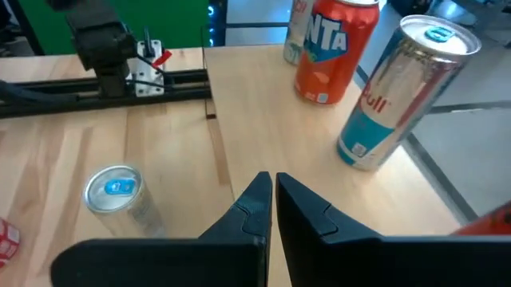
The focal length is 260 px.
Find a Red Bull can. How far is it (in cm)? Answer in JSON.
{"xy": [432, 46], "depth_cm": 16.5}
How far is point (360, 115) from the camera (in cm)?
22.5
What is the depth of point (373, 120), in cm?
21.5
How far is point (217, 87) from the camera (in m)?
0.328
